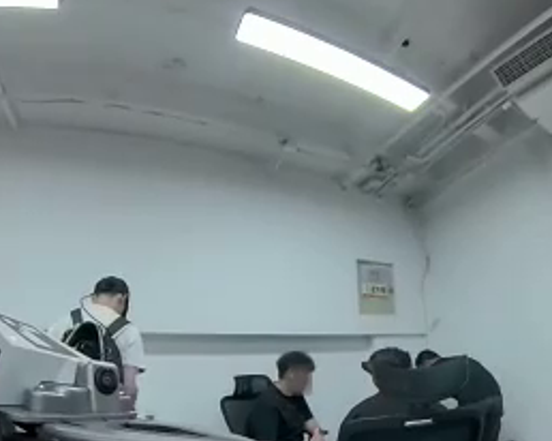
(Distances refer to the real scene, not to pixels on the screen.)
| Euclidean distance pixel (163, 198) to pixel (236, 292) | 0.97 m. |
| straight-line distance pixel (311, 335) to pixel (373, 138) | 1.96 m. |
| depth reading for pixel (236, 292) | 2.70 m. |
| measured depth of pixel (409, 309) | 3.14 m. |
| pixel (148, 148) depth value | 2.94 m. |
